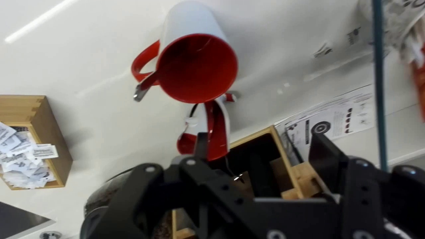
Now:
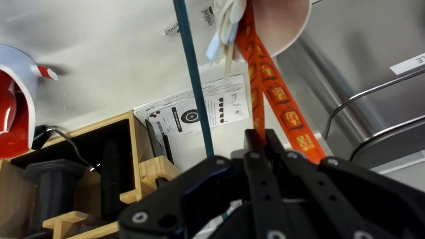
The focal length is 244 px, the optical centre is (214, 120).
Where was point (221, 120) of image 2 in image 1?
[346, 131]
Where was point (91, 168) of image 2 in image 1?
[235, 178]
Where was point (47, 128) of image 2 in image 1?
hidden
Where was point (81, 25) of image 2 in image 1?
[256, 59]
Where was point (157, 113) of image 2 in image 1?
[294, 126]
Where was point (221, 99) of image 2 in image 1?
[350, 109]
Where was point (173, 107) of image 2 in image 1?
[307, 120]
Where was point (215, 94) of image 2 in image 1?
[345, 105]
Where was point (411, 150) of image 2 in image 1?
out of view
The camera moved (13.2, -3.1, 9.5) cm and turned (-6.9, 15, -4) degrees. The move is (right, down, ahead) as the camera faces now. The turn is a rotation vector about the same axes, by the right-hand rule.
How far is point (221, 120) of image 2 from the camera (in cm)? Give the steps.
Same point in image 1: (346, 131)
Lens distortion: small
With the camera's turn undone = (346, 131) rotated by (6.9, -15, 4) degrees = (272, 108)
Disparity in x = 272 - 221 = 51 px
Pixels from centre = 272 - 214 = 58 px
Depth = (focal length · move right - pixels from centre · move ahead) / disparity = (244 · 13.2 - 58 · 9.5) / 51 = (3220.8 - 551) / 51 = 2669.8 / 51 = 52.3 cm
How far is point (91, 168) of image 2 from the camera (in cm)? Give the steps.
Same point in image 1: (235, 178)
Lens distortion: small
With the camera's turn undone = (235, 178) rotated by (6.9, -15, 4) degrees = (168, 147)
Disparity in x = 168 - 91 = 77 px
Pixels from centre = 168 - 214 = -46 px
Depth = (focal length · move right - pixels from centre · move ahead) / disparity = (244 · 13.2 - (-46) · 9.5) / 77 = (3220.8 - (-437)) / 77 = 3657.8 / 77 = 47.5 cm
